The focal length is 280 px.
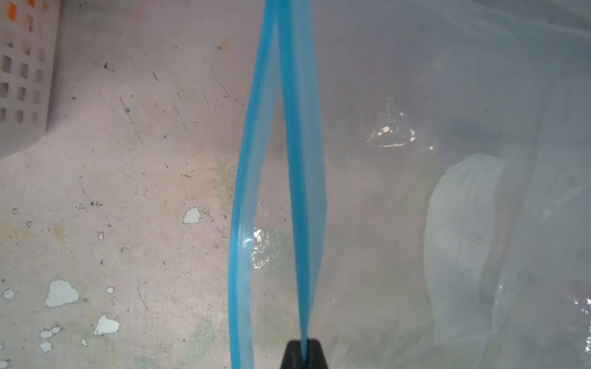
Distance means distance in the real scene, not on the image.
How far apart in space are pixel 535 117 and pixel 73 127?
12.38 inches

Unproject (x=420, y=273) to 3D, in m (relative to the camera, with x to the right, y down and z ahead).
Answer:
(0.094, 0.064, 0.205)

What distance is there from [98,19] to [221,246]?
150 mm

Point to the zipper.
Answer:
(300, 152)

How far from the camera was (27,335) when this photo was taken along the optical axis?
7.33 inches

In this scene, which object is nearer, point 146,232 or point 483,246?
point 146,232

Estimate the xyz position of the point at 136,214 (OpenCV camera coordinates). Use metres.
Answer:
(-0.105, 0.019, 0.184)

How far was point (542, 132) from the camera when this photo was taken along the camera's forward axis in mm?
202

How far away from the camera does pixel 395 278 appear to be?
203 millimetres

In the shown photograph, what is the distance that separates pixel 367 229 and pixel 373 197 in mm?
22

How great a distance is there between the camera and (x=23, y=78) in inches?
5.58

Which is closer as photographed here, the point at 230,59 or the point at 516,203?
the point at 230,59

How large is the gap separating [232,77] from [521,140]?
8.26 inches

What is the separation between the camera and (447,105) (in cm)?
19.4

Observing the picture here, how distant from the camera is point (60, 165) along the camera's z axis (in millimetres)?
178

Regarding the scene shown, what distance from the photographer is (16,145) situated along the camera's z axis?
148 mm

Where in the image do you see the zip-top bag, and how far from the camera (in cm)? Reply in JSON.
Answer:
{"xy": [497, 131], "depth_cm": 19.9}

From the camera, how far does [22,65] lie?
0.140 meters
